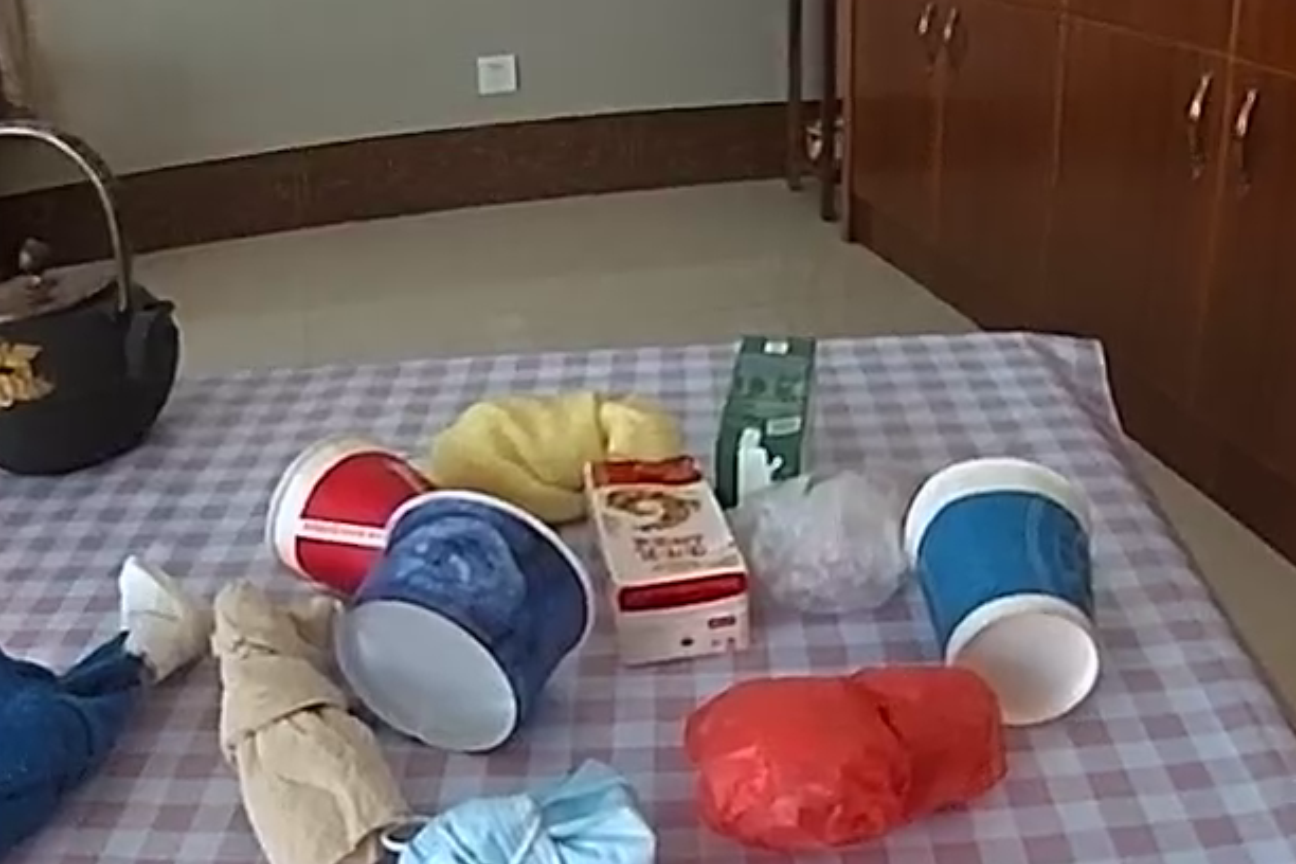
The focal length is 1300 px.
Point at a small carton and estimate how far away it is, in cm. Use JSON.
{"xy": [663, 532], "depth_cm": 51.4}
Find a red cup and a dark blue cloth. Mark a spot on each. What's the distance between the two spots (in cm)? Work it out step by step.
Red cup: pixel (335, 505), depth ≈ 50.5 cm
Dark blue cloth: pixel (18, 733), depth ≈ 39.2 cm
Difference in the image plane ≈ 11.6 cm
Depth difference = 50.5 - 39.2 = 11.3 cm
Distance = √(difference in the image plane² + depth difference²) = √(11.6² + 11.3²) = 16.2 cm
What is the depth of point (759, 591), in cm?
53.2
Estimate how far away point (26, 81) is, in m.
2.412
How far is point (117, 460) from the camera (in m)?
0.671
